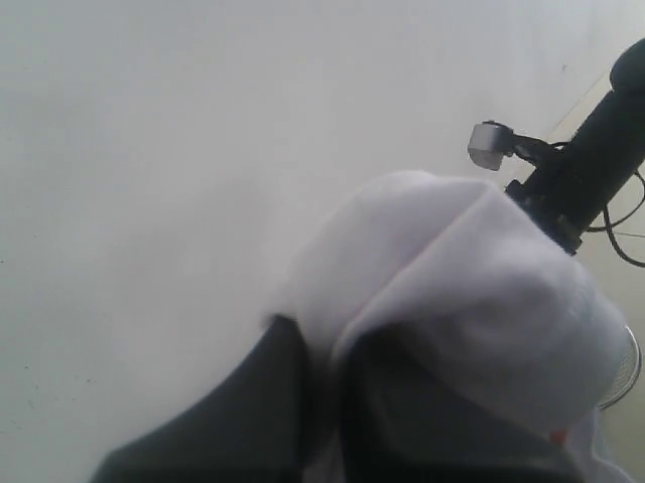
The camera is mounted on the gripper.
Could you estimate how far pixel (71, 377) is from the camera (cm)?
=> About 49.0 centimeters from the camera.
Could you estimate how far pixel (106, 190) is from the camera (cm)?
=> About 49.5 centimeters from the camera.
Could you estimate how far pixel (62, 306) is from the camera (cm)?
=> About 47.9 centimeters from the camera.
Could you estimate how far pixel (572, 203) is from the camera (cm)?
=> About 54.2 centimeters from the camera.
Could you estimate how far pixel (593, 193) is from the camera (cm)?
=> About 53.9 centimeters from the camera.
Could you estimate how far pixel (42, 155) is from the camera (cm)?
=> About 45.9 centimeters from the camera.
